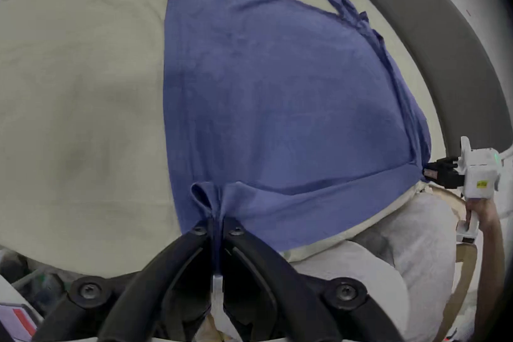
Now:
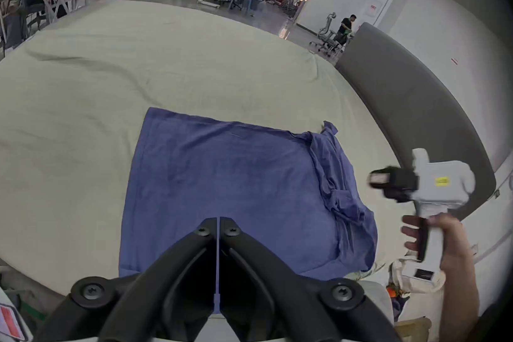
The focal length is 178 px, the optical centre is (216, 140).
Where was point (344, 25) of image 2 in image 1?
out of view
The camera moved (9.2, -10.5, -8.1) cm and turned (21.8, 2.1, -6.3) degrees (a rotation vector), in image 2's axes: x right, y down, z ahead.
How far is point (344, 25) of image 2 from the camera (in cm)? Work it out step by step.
In image 1: out of view, so can't triangulate
Estimated depth ≈ 398.1 cm
